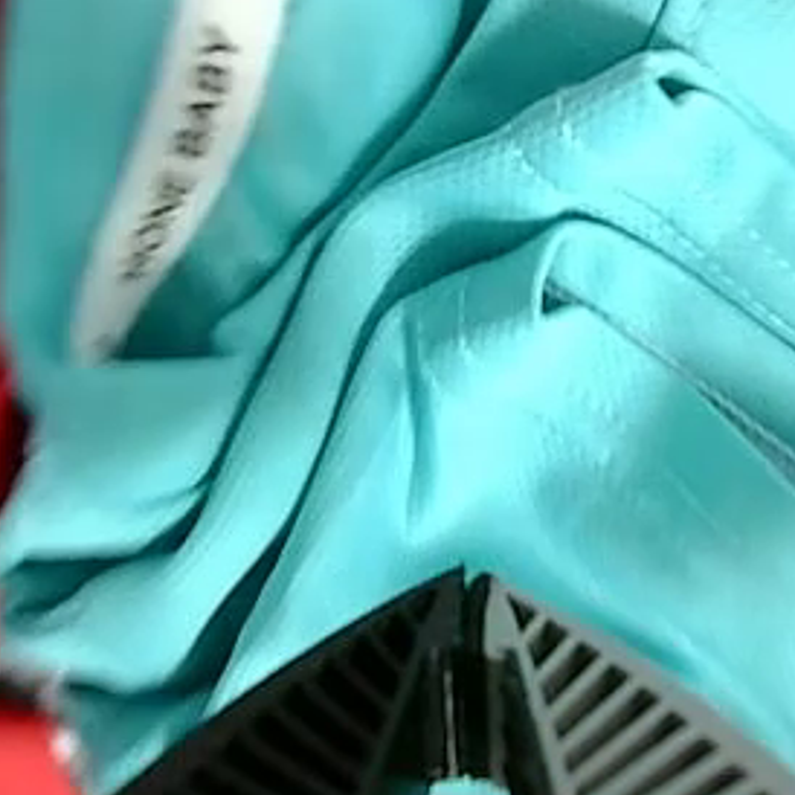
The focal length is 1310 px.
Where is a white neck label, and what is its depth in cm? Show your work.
Location: (227, 21)
Edge pixels: (143, 121), (241, 148)
Apparent size = sqrt((241 - 143)**2 + (148 - 121)**2) = 102 px
Actual size ~ 1.1 cm
Depth = focal length * actual size / apparent size = 1310 * 1.1 / 102 = 14.1 cm
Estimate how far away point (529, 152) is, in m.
0.16
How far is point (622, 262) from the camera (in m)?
0.16
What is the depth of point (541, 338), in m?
0.16
